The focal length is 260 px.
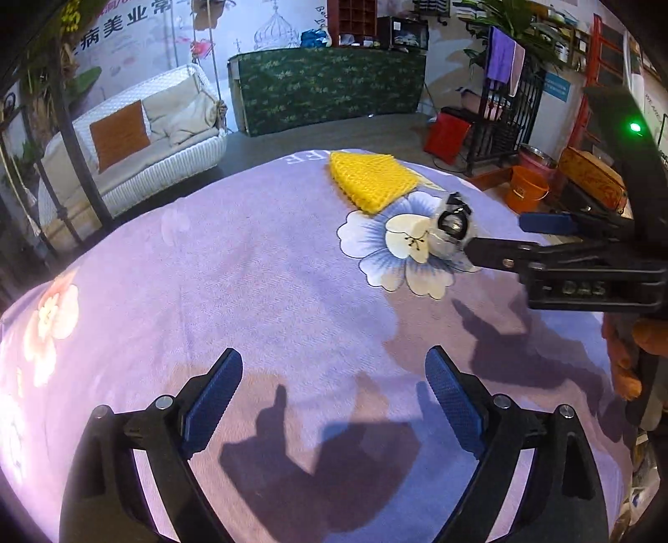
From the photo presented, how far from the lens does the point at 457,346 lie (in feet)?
0.589

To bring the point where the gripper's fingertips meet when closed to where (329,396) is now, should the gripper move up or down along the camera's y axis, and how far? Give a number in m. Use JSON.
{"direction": "down", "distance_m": 0.040}

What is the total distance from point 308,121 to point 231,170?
90.6 cm

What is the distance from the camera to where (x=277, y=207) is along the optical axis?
10.06 inches

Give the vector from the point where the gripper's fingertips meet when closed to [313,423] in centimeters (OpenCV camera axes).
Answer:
(-1.3, 5.5, 1.3)

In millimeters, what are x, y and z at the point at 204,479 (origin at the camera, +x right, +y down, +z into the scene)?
(-83, 126, 111)

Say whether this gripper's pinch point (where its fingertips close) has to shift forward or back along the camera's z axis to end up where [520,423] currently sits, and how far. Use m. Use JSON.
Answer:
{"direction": "back", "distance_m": 0.076}

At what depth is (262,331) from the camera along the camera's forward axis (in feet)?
0.601

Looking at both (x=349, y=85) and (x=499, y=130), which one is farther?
(x=349, y=85)

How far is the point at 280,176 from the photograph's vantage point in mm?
284

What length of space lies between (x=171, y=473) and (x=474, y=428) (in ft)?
0.290

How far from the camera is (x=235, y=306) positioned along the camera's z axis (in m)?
0.193

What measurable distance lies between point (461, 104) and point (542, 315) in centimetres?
174.5

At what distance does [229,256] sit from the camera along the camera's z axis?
0.723 ft

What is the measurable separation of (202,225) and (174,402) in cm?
21.5

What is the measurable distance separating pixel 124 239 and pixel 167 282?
0.354 feet

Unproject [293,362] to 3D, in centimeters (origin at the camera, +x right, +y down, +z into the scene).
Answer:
(-2.9, 5.6, 17.1)

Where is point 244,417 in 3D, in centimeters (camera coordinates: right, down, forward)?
(-5.8, 8.8, 14.3)

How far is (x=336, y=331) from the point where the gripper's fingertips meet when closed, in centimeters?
5.7

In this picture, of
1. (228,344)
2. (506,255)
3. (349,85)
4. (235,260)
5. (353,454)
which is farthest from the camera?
(349,85)

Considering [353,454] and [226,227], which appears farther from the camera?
[226,227]

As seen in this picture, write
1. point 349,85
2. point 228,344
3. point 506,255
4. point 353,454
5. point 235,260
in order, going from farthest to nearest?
1. point 349,85
2. point 235,260
3. point 228,344
4. point 353,454
5. point 506,255

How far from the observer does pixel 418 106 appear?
7.396ft

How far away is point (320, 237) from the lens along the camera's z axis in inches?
9.35

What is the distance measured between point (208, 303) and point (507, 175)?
2143mm

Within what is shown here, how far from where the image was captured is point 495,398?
69 millimetres

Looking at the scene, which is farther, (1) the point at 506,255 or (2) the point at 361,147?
(2) the point at 361,147
